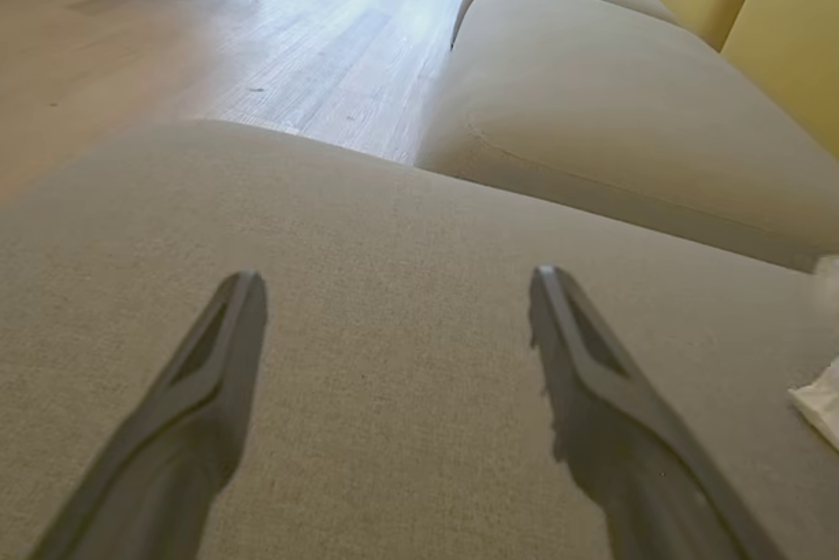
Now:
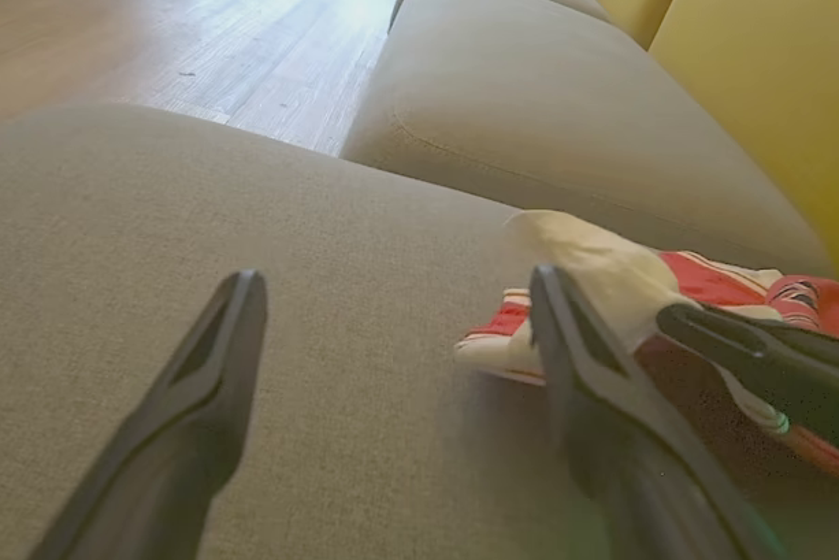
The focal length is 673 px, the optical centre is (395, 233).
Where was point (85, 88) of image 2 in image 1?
[162, 105]
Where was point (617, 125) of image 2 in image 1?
[697, 130]
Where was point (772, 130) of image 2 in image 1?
out of view
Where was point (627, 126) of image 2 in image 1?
[707, 131]
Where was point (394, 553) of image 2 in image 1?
out of view
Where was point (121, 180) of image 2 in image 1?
[223, 194]
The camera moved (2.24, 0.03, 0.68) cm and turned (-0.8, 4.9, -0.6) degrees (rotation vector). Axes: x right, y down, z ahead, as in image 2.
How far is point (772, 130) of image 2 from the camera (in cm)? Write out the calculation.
In image 1: out of view, so can't triangulate
Depth ≈ 103.8 cm
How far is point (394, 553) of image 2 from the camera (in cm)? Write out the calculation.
In image 1: out of view, so can't triangulate
Depth ≈ 23.8 cm
